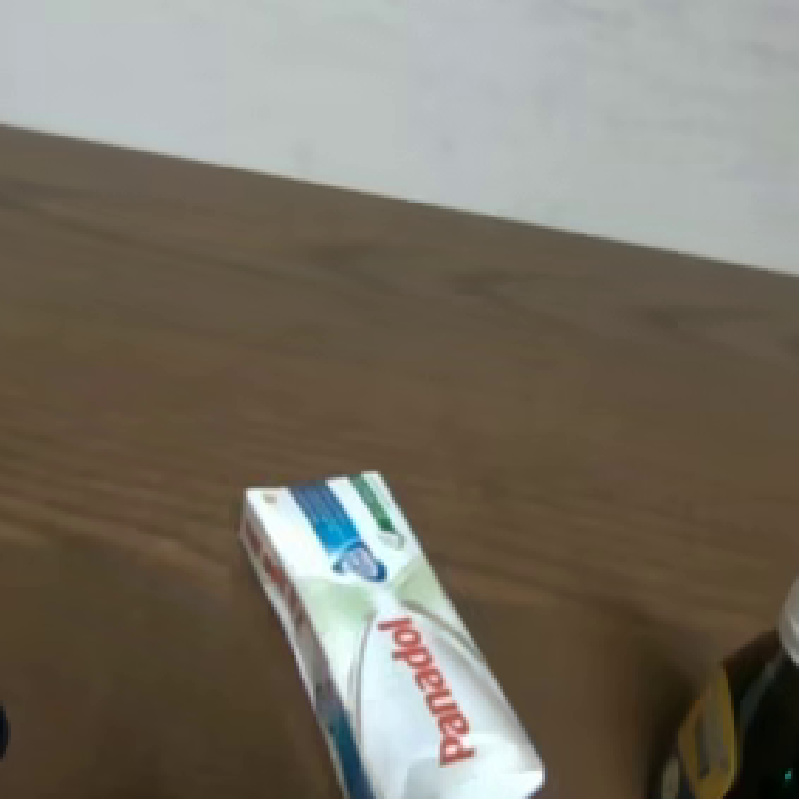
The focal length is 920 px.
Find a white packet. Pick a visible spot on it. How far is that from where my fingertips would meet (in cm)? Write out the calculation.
Where the fingertips would meet: pixel (407, 676), depth ≈ 9.5 cm
White packet: pixel (385, 664), depth ≈ 26.3 cm
Ahead = object depth - fingertip depth = 26.3 - 9.5 = 16.8 cm
Right of the fingertips ≈ -0.8 cm
Down from the fingertips ≈ 5.6 cm
Straight-line distance = sqrt(ahead^2 + right^2 + down^2) = sqrt(16.8^2 + (-0.8)^2 + 5.6^2) = 17.7 cm
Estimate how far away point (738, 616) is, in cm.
35.2
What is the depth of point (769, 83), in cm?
56.7
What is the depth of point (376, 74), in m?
0.576
